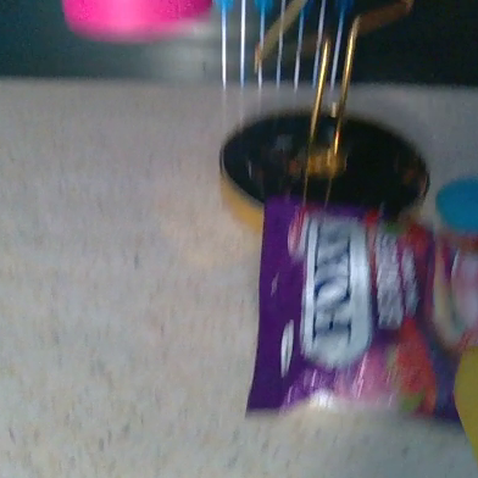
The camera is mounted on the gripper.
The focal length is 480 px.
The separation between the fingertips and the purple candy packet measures 16.9 cm.
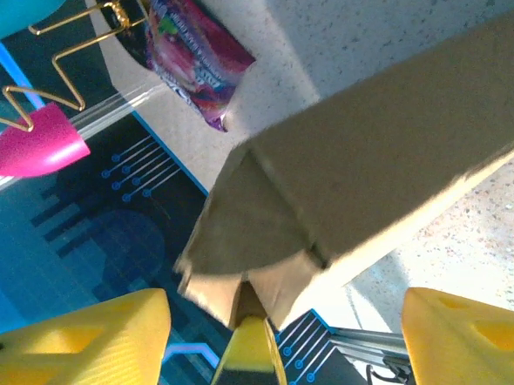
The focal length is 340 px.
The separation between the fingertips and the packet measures 28.4 cm.
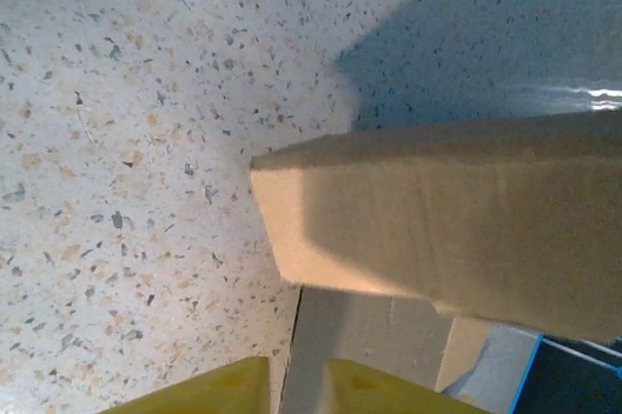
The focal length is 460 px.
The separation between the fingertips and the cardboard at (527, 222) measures 5.4 cm.
